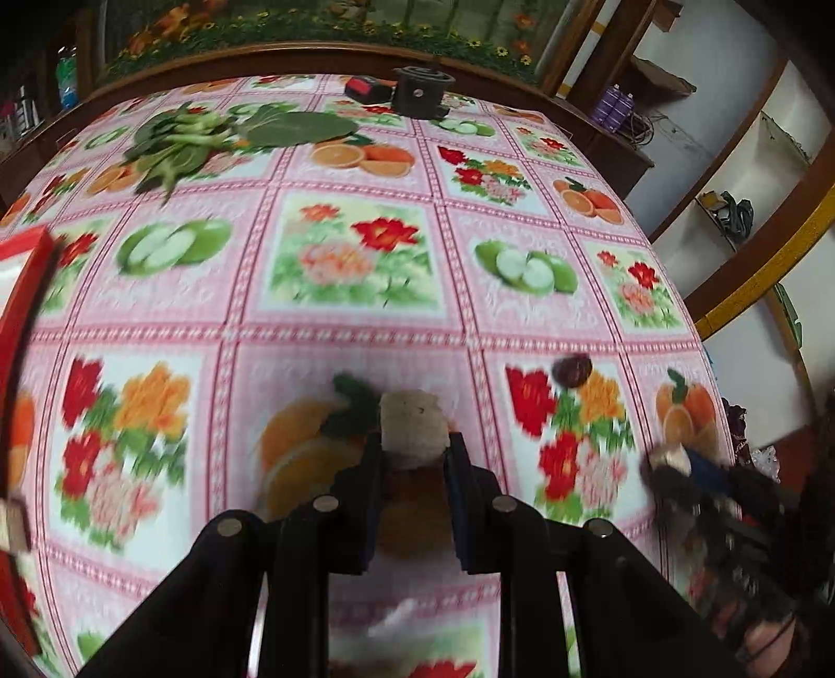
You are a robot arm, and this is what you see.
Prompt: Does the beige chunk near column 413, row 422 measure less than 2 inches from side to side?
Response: Yes.

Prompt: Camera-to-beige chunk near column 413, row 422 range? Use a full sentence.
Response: The distance from the camera to the beige chunk near column 413, row 422 is 4.3 inches.

